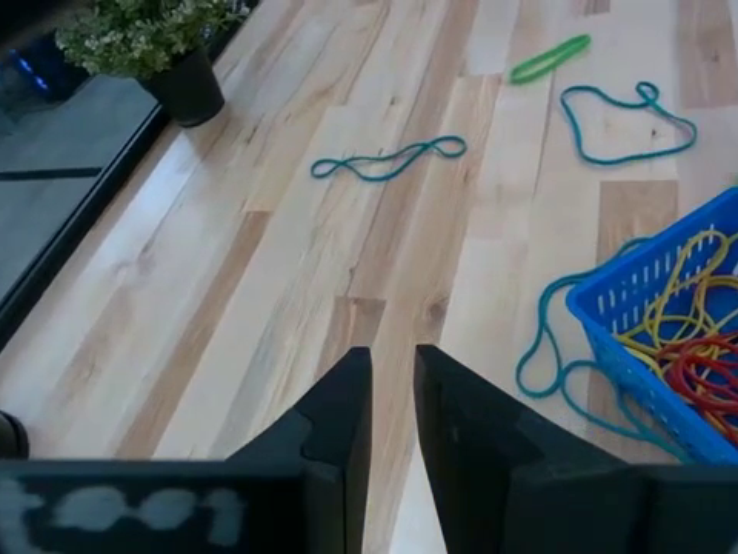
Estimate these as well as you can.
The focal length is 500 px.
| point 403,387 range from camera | 30.8 centimetres |
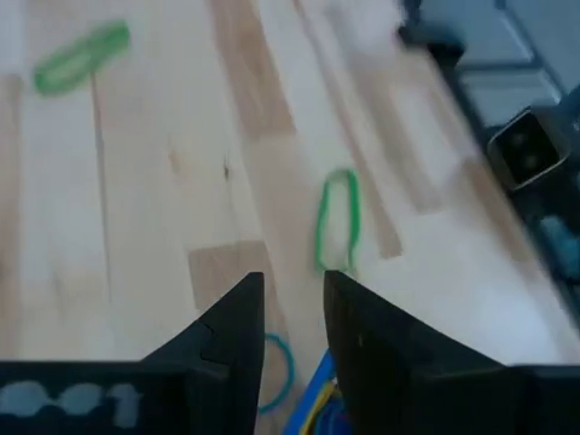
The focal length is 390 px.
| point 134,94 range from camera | 26.3 centimetres |
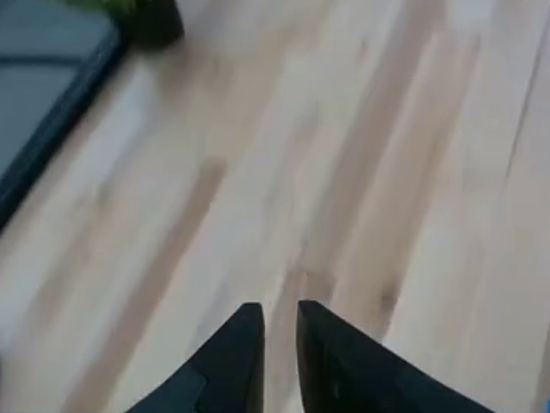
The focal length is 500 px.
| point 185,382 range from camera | 6.7 centimetres |
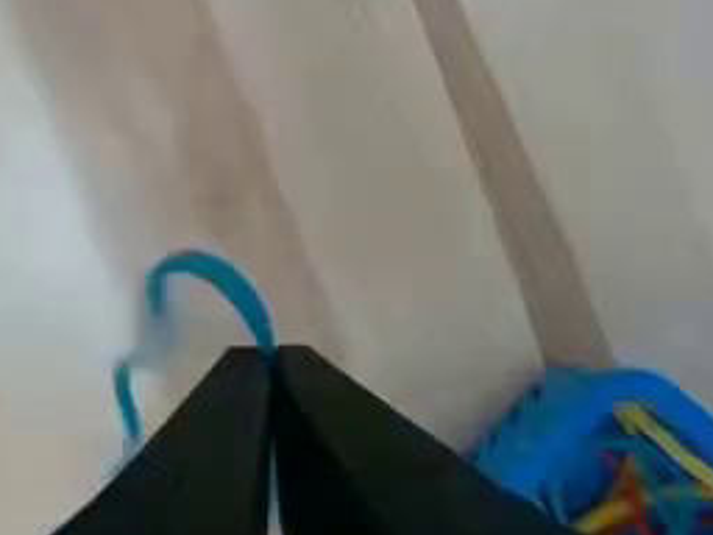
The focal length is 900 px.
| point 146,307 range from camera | 21.7 centimetres |
